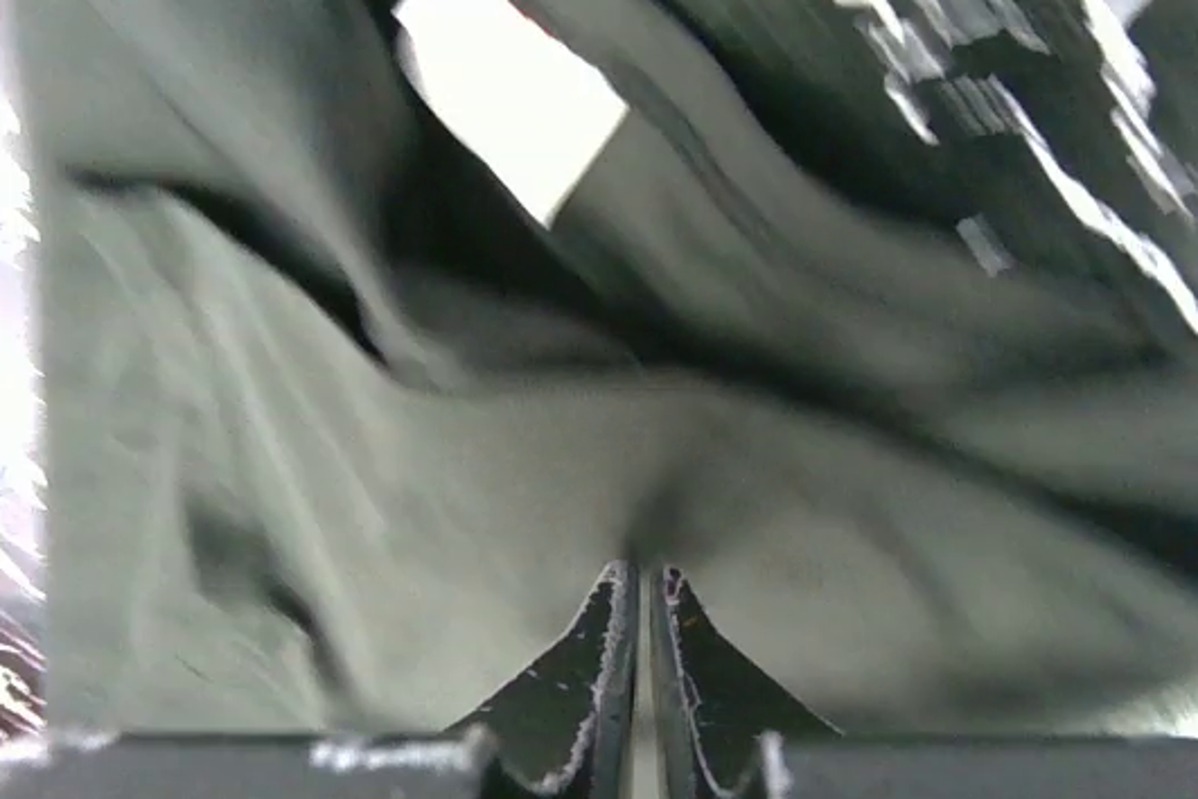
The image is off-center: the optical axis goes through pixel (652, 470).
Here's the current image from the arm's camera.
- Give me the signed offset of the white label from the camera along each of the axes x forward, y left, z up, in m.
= (0.132, 0.018, 0.054)
